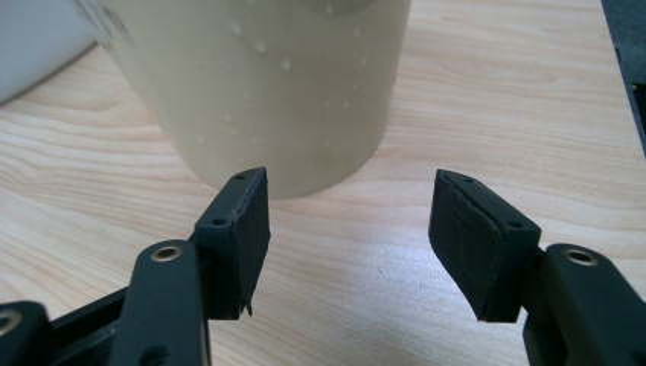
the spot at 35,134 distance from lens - 22.1 centimeters
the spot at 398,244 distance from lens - 15.7 centimeters
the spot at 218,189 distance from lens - 18.0 centimeters
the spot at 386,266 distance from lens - 15.1 centimeters
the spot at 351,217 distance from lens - 16.7 centimeters
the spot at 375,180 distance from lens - 17.9 centimeters
